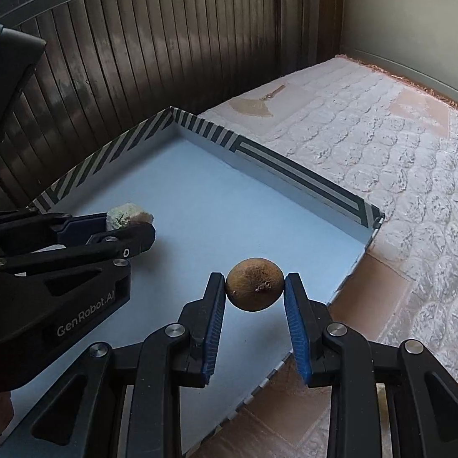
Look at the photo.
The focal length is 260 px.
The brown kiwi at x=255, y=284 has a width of 2.6 cm.
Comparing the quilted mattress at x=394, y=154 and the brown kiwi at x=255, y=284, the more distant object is the quilted mattress.
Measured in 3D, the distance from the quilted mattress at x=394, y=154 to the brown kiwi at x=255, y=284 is 22.3 cm.
